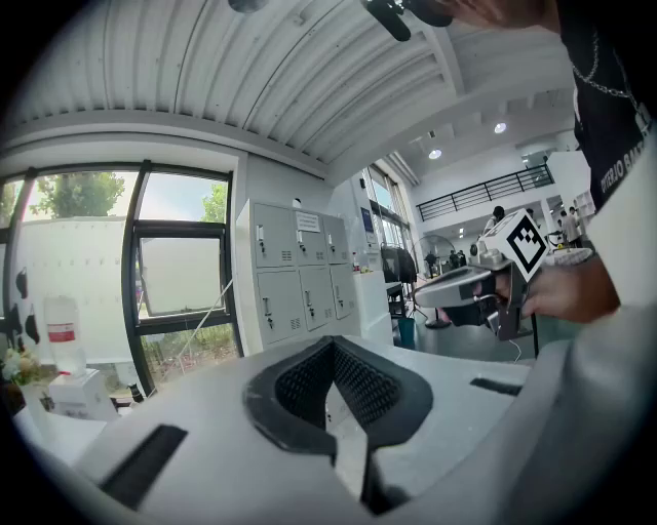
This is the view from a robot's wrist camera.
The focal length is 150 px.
Q: Which sits further from the lens, the surface at (x=220, y=273) or the surface at (x=406, y=188)?
[A] the surface at (x=220, y=273)
[B] the surface at (x=406, y=188)
A: [B]
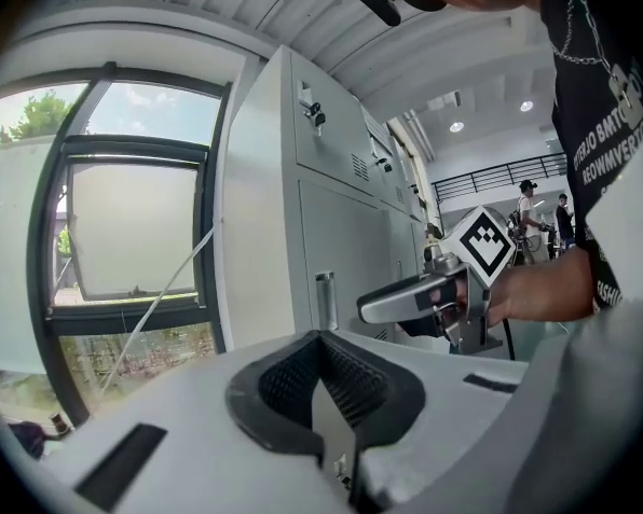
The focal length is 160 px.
Q: Which sits further from the lens, the surface at (x=383, y=228) or the surface at (x=263, y=289)?
[A] the surface at (x=383, y=228)
[B] the surface at (x=263, y=289)
A: [A]
